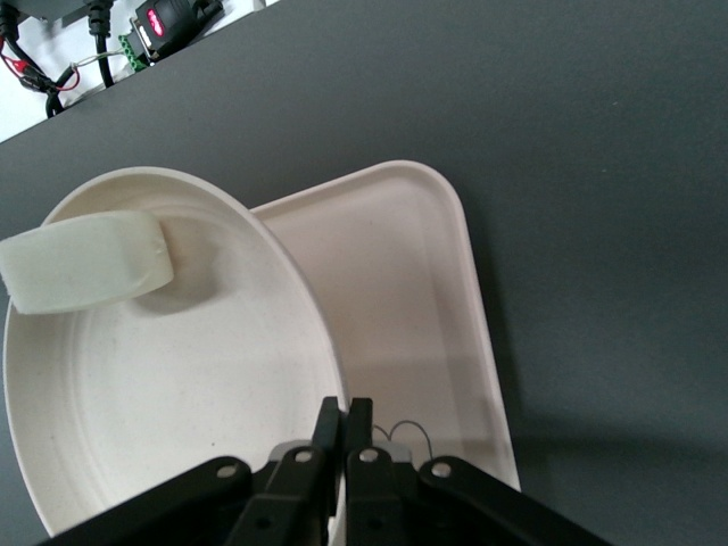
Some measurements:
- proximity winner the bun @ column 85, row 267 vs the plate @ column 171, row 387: bun
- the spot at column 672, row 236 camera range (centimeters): 17.3
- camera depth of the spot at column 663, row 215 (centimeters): 17.4
